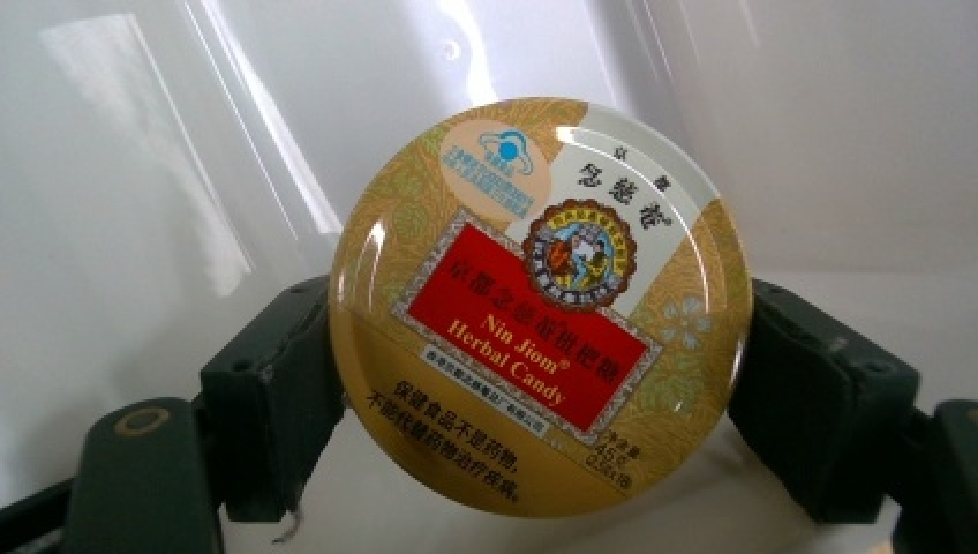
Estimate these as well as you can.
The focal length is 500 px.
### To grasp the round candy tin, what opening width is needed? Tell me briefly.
About 65mm, judging by the image.

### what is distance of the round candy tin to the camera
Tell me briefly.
Close to 78mm.

